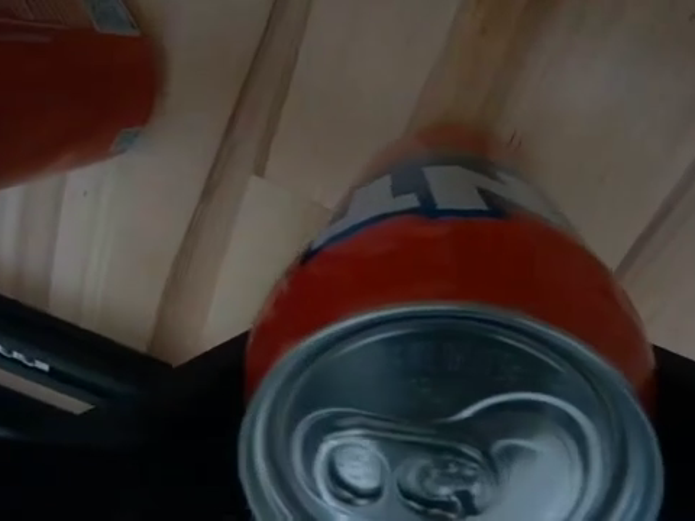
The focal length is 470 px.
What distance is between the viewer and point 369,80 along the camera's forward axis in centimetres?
16.0

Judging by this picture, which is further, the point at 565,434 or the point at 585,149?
the point at 585,149

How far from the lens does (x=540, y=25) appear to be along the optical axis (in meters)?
0.143

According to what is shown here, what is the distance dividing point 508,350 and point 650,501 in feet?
0.111

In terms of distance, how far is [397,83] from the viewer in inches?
6.26

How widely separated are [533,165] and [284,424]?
129 millimetres

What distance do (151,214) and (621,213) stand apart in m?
0.181

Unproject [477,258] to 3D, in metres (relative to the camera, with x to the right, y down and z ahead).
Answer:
(0.019, 0.000, 0.067)

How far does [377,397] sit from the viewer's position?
69 millimetres

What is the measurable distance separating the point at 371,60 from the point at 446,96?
28 millimetres

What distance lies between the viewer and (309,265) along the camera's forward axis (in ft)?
0.258

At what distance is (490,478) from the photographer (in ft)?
0.232

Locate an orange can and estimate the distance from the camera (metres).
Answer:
(452, 391), 0.067 metres

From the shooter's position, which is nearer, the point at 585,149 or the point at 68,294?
the point at 585,149

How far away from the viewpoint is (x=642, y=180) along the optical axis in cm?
15.4

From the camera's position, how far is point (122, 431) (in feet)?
0.199

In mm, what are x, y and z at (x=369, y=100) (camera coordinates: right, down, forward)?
(8, -55, 163)

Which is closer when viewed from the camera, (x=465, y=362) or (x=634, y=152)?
(x=465, y=362)
